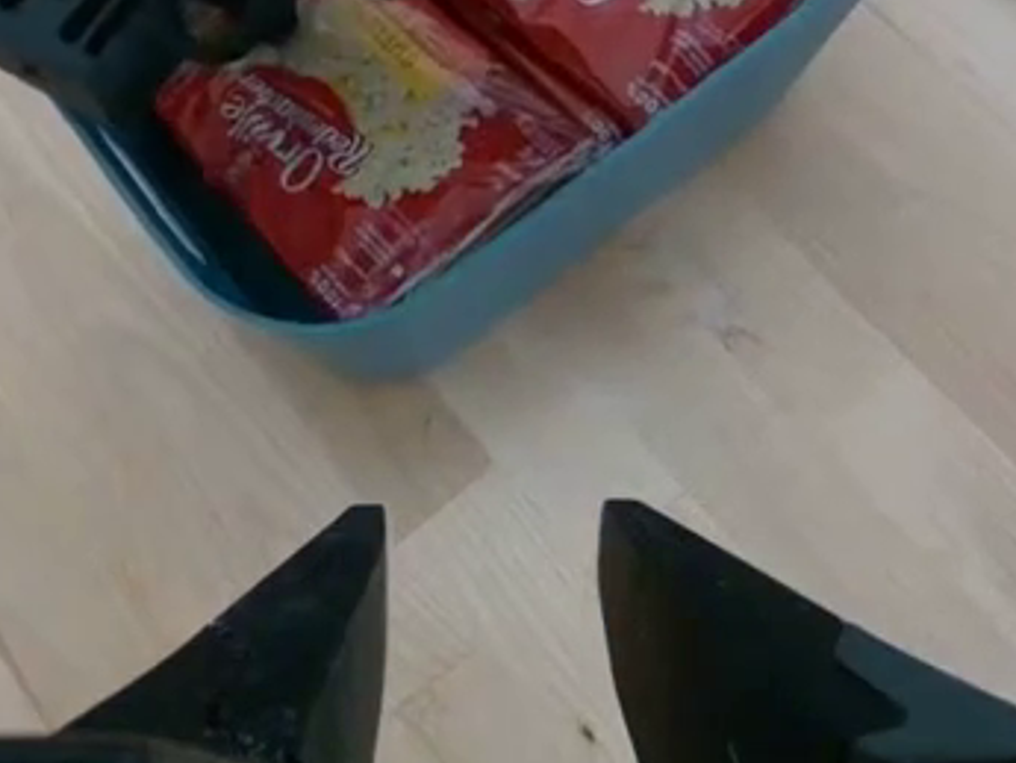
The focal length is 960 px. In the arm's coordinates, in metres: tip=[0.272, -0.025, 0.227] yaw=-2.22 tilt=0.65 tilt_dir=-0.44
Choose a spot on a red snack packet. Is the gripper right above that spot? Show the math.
Red snack packet: pixel (375, 139)
Spot straight below the gripper: (531, 613)
Offset right in the picture ≈ -0.044 m
Offset up in the picture ≈ 0.154 m
Picture right, in the arm's axes = (cos(yaw), sin(yaw)) = (cos(-2.22), sin(-2.22)) = (-0.605, -0.797)
Picture up, in the arm's axes = (-sin(yaw), cos(yaw)) = (0.797, -0.605)
Move = offset right * picture right + offset up * picture up = -0.044 * (-0.605, -0.797) + 0.154 * (0.797, -0.605) = (0.149, -0.058) m
Target = tip + move = (0.272, -0.025) + (0.149, -0.058) = (0.421, -0.083) m
Distance to move = sqrt(0.149^2 + (-0.058)^2) = 0.160 m
Lined up (within 0.02 m)? 0.160 >= 0.02, so no
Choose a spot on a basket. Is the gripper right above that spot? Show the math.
Basket: pixel (440, 310)
Spot straight below the gripper: (531, 613)
Offset right in the picture ≈ -0.022 m
Offset up in the picture ≈ 0.086 m
Picture right, in the arm's axes = (cos(yaw), sin(yaw)) = (cos(-2.22), sin(-2.22)) = (-0.605, -0.797)
Picture up, in the arm's axes = (-sin(yaw), cos(yaw)) = (0.797, -0.605)
Move = offset right * picture right + offset up * picture up = -0.022 * (-0.605, -0.797) + 0.086 * (0.797, -0.605) = (0.082, -0.034) m
Target = tip + move = (0.272, -0.025) + (0.082, -0.034) = (0.354, -0.059) m
Distance to move = sqrt(0.082^2 + (-0.034)^2) = 0.089 m
Lined up (within 0.02 m)? 0.089 >= 0.02, so no
